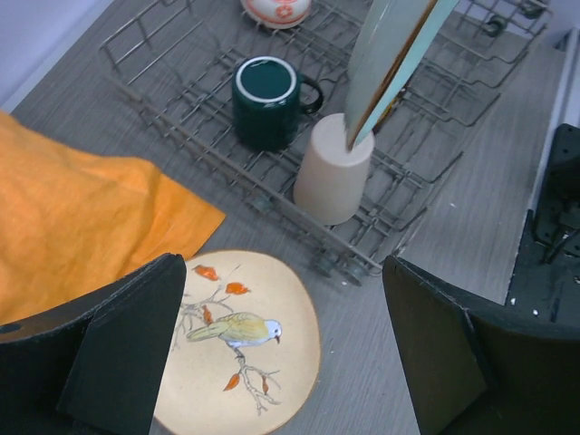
Estimate the width of the dark teal handled mug: is it below 8 cm? Format: JSON
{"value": false}
If the robot picked up the plate at x=236, y=381 and carried it over to the dark teal handled mug, would it move up or down in the image? Format: JSON
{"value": "up"}
